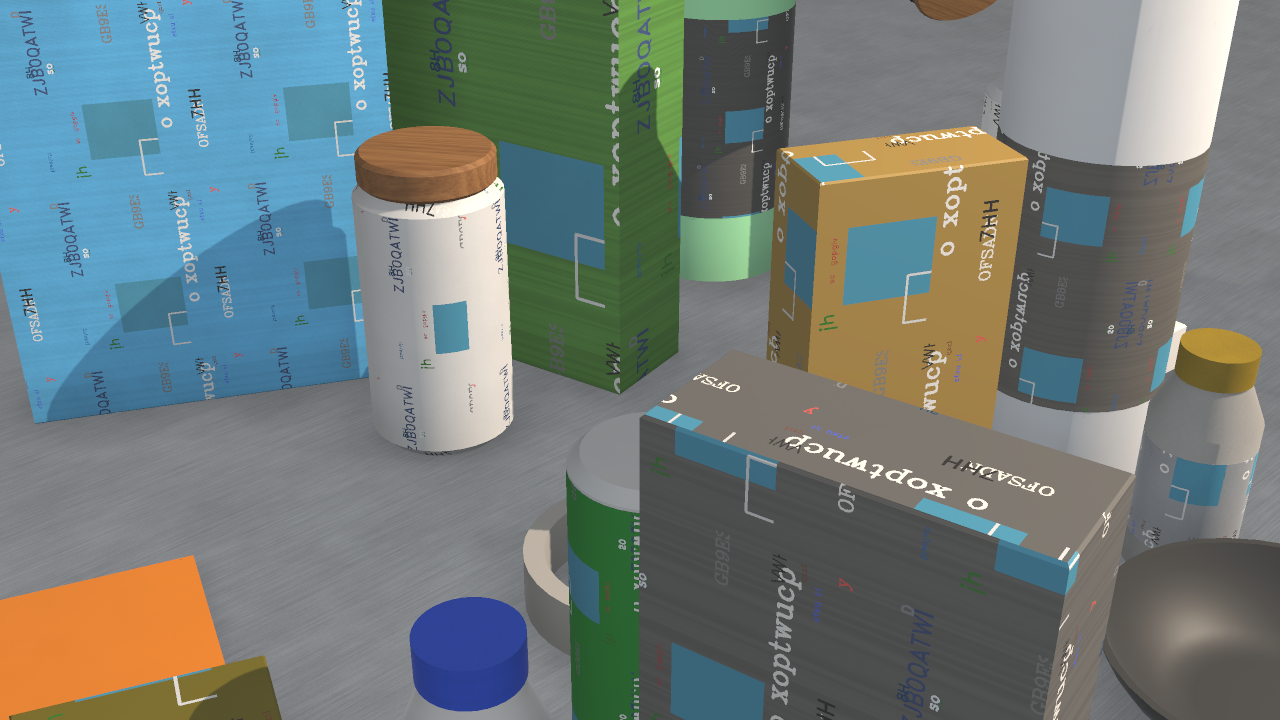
the bottle at 1198,444 z distance from camera = 56.0 cm.
the jar at 434,287 depth from viewpoint = 63.2 cm.
the spot at 664,689 camera range = 35.9 cm.
closer to camera (the spot at 882,691 vs the spot at 935,315) = The spot at 882,691.
the spot at 807,140-the spot at 1153,642 closer to camera = The spot at 1153,642.
point-to-point distance the bottle at 1198,444–the jar at 434,287 = 32.1 cm.
Euclidean distance the spot at 1241,707 to the spot at 1153,642 = 3.8 cm.
